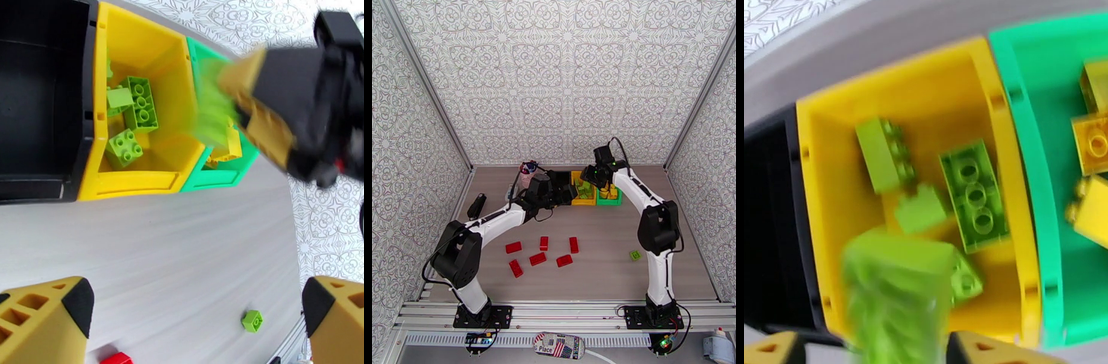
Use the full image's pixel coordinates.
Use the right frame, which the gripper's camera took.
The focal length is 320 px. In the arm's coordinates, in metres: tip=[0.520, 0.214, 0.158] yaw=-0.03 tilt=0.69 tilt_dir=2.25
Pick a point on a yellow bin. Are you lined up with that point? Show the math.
Yellow bin: pixel (1009, 184)
Going straight down, the gripper lands at: (893, 344)
Error right in the image: about 0.027 m
Error up in the image: about 0.052 m
Image right, in the arm's axes = (cos(yaw), sin(yaw)) = (cos(-0.03), sin(-0.03)) = (1.000, -0.030)
Image up, in the arm's axes = (-sin(yaw), cos(yaw)) = (0.030, 1.000)
Move = error right * image right + error up * image up = 0.027 * (1.000, -0.030) + 0.052 * (0.030, 1.000) = (0.029, 0.051) m
Target = tip + move = (0.520, 0.214) + (0.029, 0.051) = (0.549, 0.265) m
Distance to move = sqrt(0.029^2 + 0.051^2) = 0.059 m
Lined up (within 0.02 m)? 0.059 >= 0.02, so no
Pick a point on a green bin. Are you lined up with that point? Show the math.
Green bin: pixel (1042, 108)
Going straight down, the gripper lands at: (893, 344)
Error right in the image: about 0.048 m
Error up in the image: about 0.105 m
Image right, in the arm's axes = (cos(yaw), sin(yaw)) = (cos(-0.03), sin(-0.03)) = (1.000, -0.030)
Image up, in the arm's axes = (-sin(yaw), cos(yaw)) = (0.030, 1.000)
Move = error right * image right + error up * image up = 0.048 * (1.000, -0.030) + 0.105 * (0.030, 1.000) = (0.051, 0.104) m
Target = tip + move = (0.520, 0.214) + (0.051, 0.104) = (0.571, 0.318) m
Distance to move = sqrt(0.051^2 + 0.104^2) = 0.116 m
Lined up (within 0.02 m)? 0.116 >= 0.02, so no
